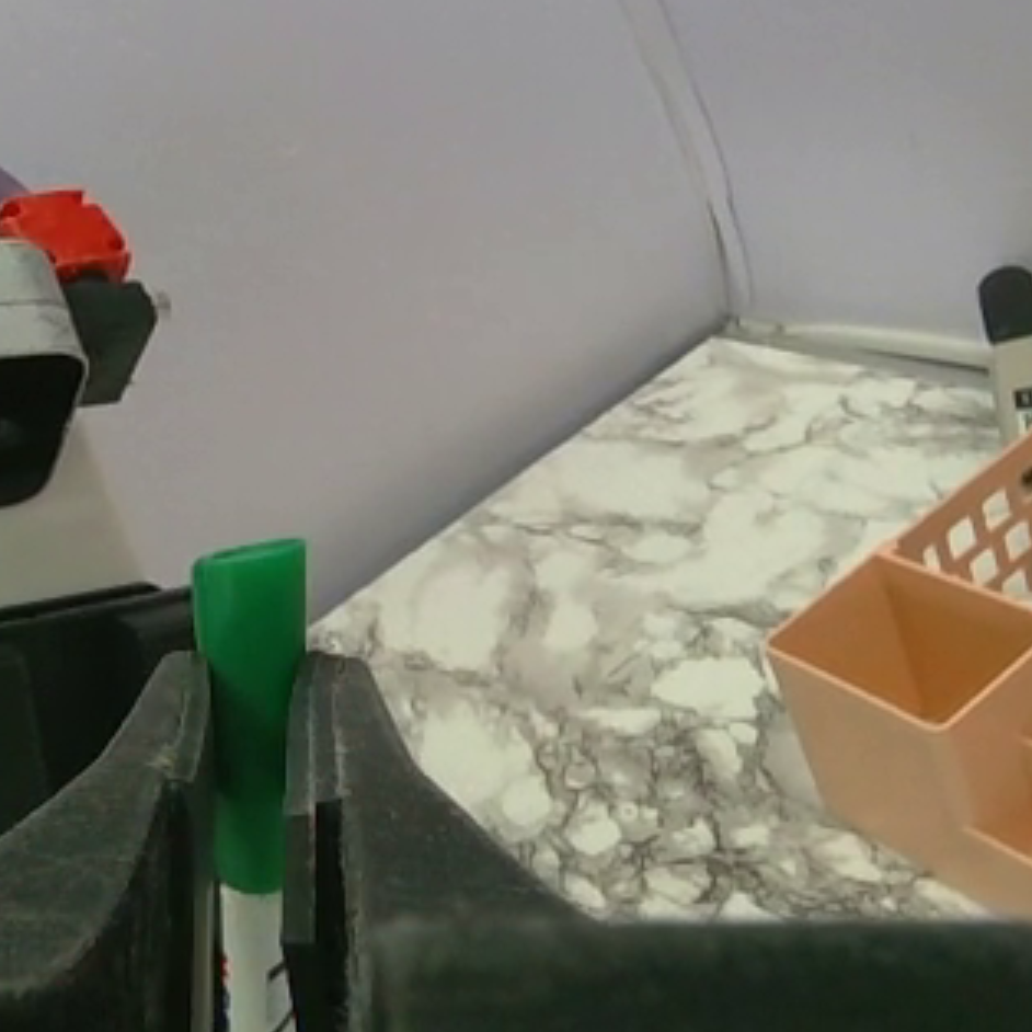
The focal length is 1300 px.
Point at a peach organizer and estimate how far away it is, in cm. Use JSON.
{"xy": [1030, 718], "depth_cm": 42.9}
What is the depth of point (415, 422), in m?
0.850
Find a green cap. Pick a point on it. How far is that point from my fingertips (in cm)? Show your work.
Where the fingertips would meet: pixel (265, 677), depth ~ 14.9 cm
Green cap: pixel (248, 593), depth ~ 13.7 cm
Ahead = object depth - fingertip depth = 13.7 - 14.9 = -1.2 cm
Right of the fingertips ~ -0.1 cm
Down from the fingertips ~ -1.0 cm
Distance = sqrt(ahead**2 + right**2 + down**2) = sqrt((-1.2)**2 + (-0.1)**2 + (-1.0)**2) = 1.6 cm
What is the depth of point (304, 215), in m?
0.783
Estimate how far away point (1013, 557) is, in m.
0.530
